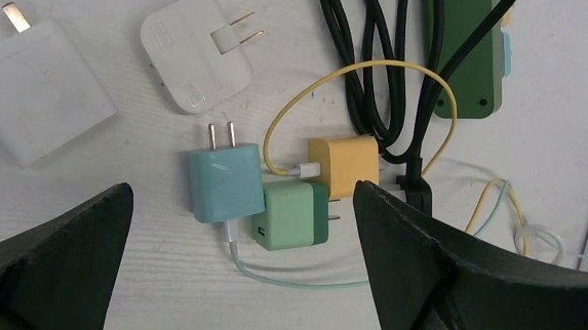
Q1. Which side of the white adapter near <32, 86> is the inner side, facing the green adapter near <292, 220>, in the image, right or left?
A1. right

Q2. If the photo were rotated 90 degrees clockwise, which would be further right: the white adapter near <32, 86> or the yellow plug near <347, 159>?
A2. the white adapter

Q3. If the frame were rotated by one half-turn, where would the white adapter near <32, 86> sit relative to the yellow plug, left or right?
A3. right

Q4. If the gripper slid straight sideways into the yellow plug, which side of the yellow plug, as the camera sees it, would not take the hit, left or right?
A4. right

Q5. Viewed upside down, would the green adapter near <292, 220> look lower in the photo than the yellow plug?
A5. no

